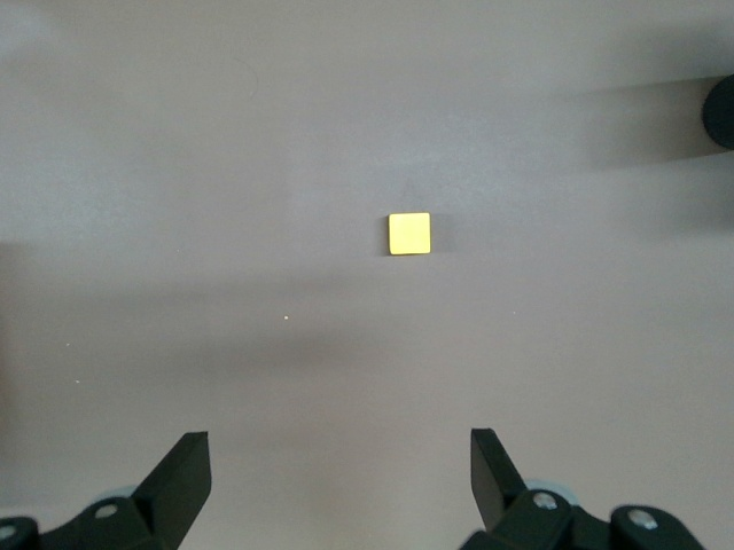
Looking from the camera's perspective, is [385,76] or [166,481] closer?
[166,481]

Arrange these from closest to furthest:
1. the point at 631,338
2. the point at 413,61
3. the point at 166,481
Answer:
1. the point at 166,481
2. the point at 413,61
3. the point at 631,338

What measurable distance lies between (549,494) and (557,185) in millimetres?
539

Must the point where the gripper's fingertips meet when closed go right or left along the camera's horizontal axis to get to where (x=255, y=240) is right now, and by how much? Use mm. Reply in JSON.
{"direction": "left", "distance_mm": 143}

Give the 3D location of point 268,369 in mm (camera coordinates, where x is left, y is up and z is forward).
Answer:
(141, -130, 620)

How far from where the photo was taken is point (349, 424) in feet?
2.06

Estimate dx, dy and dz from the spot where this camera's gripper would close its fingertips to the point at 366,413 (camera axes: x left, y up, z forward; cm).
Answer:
(-0.6, -13.3, 46.3)

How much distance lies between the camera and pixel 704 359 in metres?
0.60

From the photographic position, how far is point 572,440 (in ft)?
2.05

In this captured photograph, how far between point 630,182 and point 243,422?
2.032 feet

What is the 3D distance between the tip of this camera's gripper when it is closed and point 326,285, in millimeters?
444

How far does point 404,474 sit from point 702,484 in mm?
427

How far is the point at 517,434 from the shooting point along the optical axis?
0.63 m

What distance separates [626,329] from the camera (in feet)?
1.98

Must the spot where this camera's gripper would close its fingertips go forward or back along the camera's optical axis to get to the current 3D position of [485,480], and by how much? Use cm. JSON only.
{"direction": "back", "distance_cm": 3.3}

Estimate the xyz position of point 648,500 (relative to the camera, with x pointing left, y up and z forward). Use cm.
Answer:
(-40.3, -32.4, 63.6)

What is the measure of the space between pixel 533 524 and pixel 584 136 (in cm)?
57.9

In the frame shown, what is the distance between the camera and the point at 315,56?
0.56 m

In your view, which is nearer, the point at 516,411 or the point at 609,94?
the point at 609,94

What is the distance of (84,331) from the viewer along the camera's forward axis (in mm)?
618

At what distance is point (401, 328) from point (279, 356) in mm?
175

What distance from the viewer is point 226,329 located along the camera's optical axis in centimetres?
61.4

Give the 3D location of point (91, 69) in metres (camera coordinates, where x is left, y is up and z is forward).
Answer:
(0.361, 0.269, 0.569)

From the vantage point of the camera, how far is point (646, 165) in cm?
57.2

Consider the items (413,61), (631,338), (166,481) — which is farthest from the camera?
(631,338)

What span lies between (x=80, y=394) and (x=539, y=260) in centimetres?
67.1
